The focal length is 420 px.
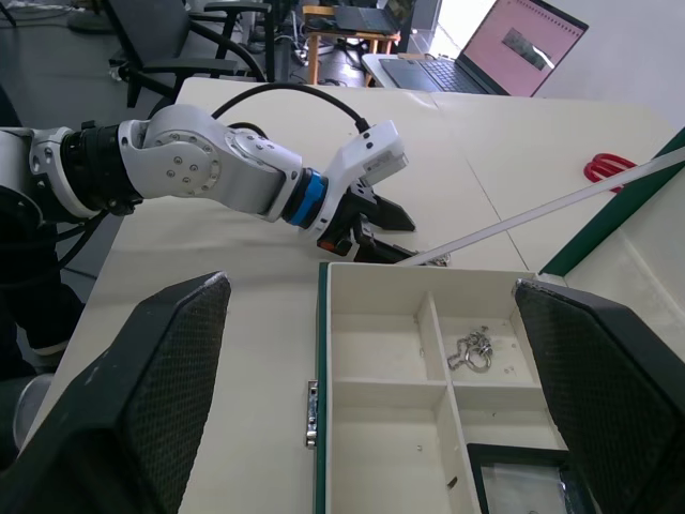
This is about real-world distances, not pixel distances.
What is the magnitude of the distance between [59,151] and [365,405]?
0.275 meters

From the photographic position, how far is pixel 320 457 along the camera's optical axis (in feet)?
0.705

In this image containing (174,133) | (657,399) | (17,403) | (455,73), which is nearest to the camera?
(657,399)

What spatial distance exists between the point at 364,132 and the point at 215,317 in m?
0.289

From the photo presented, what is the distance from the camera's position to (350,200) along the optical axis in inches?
13.79

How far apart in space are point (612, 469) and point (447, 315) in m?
0.272

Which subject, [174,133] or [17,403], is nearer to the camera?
[174,133]

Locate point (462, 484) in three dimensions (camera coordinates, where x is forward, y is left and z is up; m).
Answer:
(0.234, -0.069, -0.129)

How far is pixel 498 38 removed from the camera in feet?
3.369

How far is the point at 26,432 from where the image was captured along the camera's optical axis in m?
0.348

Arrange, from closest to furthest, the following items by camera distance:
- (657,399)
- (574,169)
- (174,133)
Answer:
(657,399) → (174,133) → (574,169)

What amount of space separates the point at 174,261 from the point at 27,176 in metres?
0.123

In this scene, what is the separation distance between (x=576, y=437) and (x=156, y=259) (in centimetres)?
35.7

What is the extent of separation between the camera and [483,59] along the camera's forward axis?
1066 millimetres

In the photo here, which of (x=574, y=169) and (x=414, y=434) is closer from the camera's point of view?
(x=414, y=434)

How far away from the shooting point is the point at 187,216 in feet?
1.350

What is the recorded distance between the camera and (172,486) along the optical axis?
0.224 feet

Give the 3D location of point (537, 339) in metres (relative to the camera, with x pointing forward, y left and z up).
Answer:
(0.094, -0.045, -0.019)

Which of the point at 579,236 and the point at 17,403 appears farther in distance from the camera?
the point at 17,403

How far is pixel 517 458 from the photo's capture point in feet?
0.835

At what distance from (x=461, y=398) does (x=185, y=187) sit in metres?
0.249

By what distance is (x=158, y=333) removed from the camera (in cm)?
6.7

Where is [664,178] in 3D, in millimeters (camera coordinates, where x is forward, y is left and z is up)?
(259, -203, 49)
